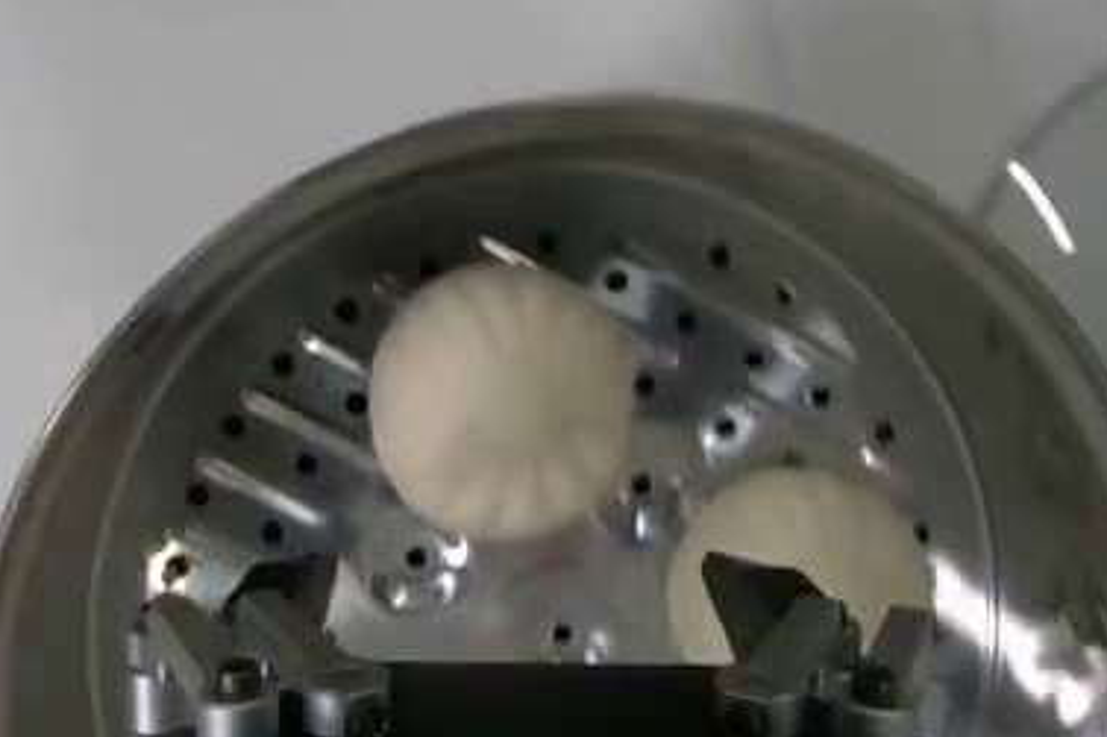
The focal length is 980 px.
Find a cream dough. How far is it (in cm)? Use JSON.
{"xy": [503, 368], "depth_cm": 24.9}
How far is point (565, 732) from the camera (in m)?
0.15
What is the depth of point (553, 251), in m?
0.29
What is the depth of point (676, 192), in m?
0.29
